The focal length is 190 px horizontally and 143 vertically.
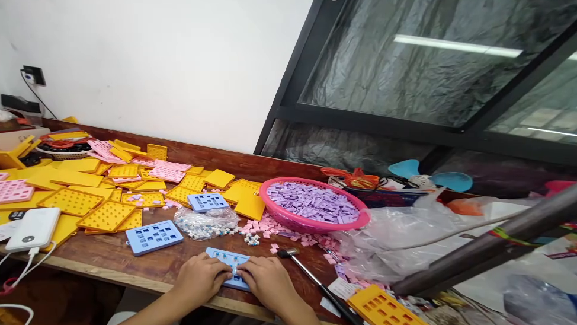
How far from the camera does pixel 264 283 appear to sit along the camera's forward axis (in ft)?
1.084

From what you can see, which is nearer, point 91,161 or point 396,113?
point 91,161

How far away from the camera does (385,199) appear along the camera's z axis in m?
0.926

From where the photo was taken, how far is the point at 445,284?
20.89 inches

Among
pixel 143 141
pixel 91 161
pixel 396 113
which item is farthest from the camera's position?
pixel 396 113

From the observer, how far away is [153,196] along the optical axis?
55.7cm

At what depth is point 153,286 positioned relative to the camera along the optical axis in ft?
0.911

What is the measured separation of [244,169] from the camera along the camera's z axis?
0.916 m

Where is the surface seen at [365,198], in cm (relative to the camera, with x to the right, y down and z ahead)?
(27.8, 19.4, 88.7)

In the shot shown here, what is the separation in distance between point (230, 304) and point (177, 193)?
466mm

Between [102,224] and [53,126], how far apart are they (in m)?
0.869

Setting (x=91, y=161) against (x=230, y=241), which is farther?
(x=91, y=161)

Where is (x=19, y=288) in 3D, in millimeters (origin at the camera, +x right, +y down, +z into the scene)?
(-771, 501, 257)

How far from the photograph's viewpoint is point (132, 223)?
402 mm

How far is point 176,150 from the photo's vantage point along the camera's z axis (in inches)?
32.06

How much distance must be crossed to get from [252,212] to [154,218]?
33.4 centimetres

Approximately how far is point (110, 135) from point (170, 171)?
0.433m

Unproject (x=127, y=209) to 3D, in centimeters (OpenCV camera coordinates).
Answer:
(-47.5, 18.6, 43.2)

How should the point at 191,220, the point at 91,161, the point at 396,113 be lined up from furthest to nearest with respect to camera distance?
the point at 396,113, the point at 91,161, the point at 191,220

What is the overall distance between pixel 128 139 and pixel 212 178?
1.678ft

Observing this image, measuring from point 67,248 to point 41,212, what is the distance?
152mm

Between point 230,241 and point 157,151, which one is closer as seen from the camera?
point 230,241

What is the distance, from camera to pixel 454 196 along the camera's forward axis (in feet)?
4.274
